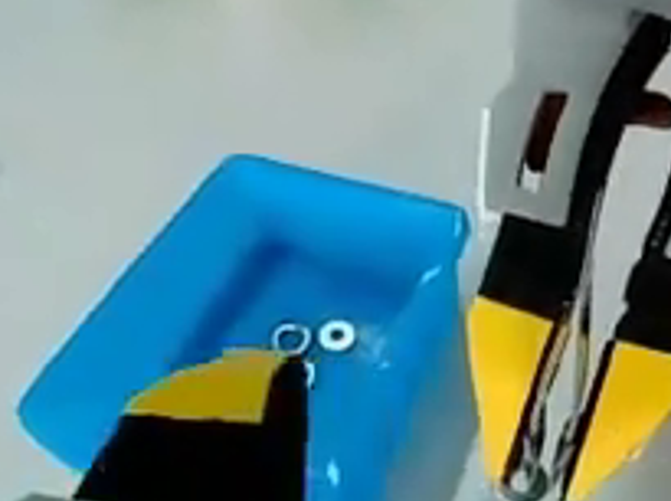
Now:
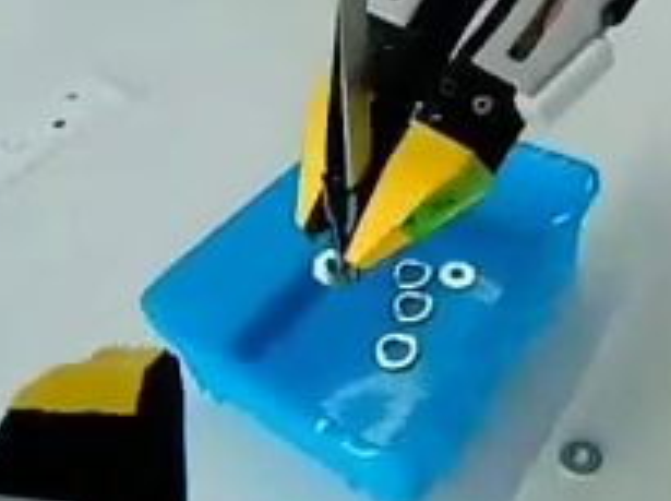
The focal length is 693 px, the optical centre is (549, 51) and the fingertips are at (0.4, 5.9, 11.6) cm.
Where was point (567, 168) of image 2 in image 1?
[435, 211]
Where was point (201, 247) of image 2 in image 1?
[76, 337]
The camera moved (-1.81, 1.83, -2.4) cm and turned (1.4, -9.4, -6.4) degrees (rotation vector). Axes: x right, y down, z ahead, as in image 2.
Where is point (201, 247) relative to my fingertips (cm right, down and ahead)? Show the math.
Same point in image 1: (76, 337)
Lens distortion: too large to triangulate
Estimated depth ≈ 23.8 cm
Right of the camera ≈ -13.6 cm
Down from the camera ≈ 7.6 cm
From the fingertips = (right, down, depth) − fingertips = (-13.6, 7.6, 23.8) − (0.4, 5.9, 11.6) = (-14.0, 1.7, 12.2) cm
Would the fingertips close on that exact spot? no
